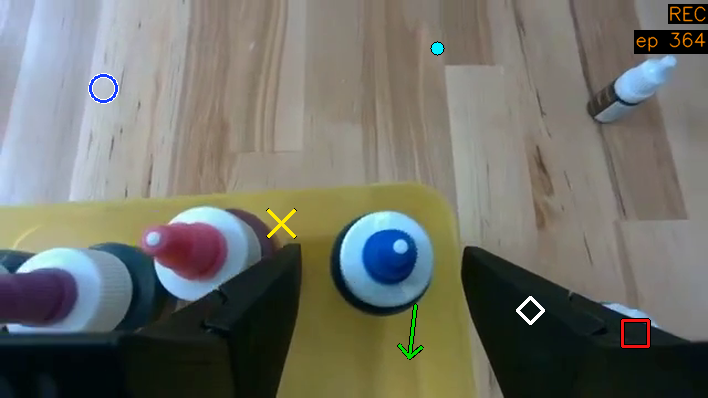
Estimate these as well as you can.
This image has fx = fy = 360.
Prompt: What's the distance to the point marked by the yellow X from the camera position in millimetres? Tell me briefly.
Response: Roughly 200 mm from the viewpoint.

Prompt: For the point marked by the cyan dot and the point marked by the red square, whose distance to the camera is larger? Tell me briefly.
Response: Farther: the point marked by the cyan dot

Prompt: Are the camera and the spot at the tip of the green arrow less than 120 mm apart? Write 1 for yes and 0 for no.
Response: 0

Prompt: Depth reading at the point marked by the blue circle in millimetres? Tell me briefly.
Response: It's about 220 mm away.

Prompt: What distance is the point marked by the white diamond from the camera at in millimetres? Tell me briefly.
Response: Roughly 74 mm.

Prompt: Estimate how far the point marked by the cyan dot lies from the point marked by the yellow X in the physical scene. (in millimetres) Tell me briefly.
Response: 148 mm

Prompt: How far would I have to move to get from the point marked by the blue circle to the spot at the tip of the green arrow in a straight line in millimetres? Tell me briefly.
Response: I get 240 mm.

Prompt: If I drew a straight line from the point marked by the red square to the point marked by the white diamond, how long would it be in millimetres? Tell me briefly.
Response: Approximately 18 mm.

